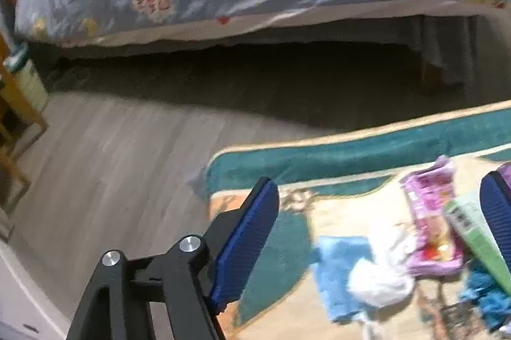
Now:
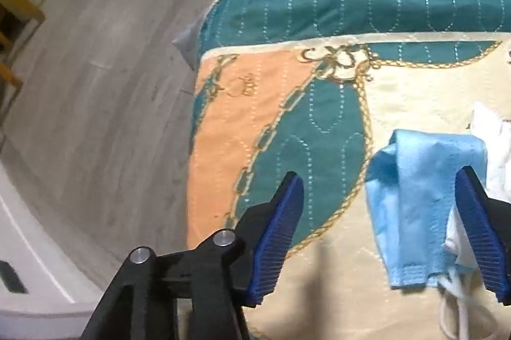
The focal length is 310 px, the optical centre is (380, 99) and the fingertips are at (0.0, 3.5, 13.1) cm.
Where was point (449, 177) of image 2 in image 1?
[351, 258]
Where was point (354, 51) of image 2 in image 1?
[303, 192]
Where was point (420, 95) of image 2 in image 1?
[344, 214]
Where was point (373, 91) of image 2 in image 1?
[316, 214]
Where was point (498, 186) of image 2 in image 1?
[386, 262]
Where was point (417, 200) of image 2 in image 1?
[333, 270]
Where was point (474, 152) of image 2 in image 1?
[360, 244]
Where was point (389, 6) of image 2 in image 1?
[321, 163]
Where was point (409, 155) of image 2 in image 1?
[326, 248]
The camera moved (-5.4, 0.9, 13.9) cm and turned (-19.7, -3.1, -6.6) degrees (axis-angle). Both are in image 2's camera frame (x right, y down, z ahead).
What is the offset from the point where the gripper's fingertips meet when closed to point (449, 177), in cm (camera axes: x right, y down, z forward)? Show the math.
In image 1: (351, 258)
Lens distortion: too large to triangulate
Depth by eye ≈ 13.3 cm
Right of the camera ≈ 3.1 cm
Down from the camera ≈ 3.5 cm
Offset = (right, down, depth) − fingertips = (3.1, 3.5, 13.3) − (0.0, 3.5, 13.1) = (3.1, 0.0, 0.2) cm
If I closed now, would that point be between the fingertips? maybe
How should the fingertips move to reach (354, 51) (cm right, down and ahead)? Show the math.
In image 1: (303, 192)
Lens distortion: too large to triangulate
Depth by eye ≈ 20.1 cm
Right of the camera = (x − centre x) × depth / focal length = (354 − 380) × 20.1 / 310 = -1.7 cm
Down from the camera = (y − centre y) × depth / focal length = (51 − 99) × 20.1 / 310 = -3.1 cm
Offset = (right, down, depth) − fingertips = (-1.7, -3.1, 20.1) − (0.0, 3.5, 13.1) = (-1.7, -6.6, 7.0) cm
If I closed now, would that point be between the fingertips? no
